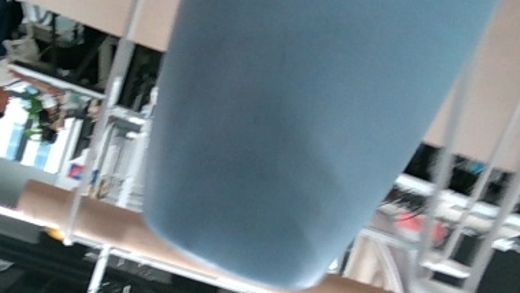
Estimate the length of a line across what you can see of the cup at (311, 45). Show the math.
Physical size ≈ 7.5 cm
Edge pixels: (179, 5), (451, 87)
Size in the image = sqrt((451 - 179)^2 + (87 - 5)^2) = 284 px
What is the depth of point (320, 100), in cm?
12.9
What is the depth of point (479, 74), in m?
0.456
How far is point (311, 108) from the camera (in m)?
0.130
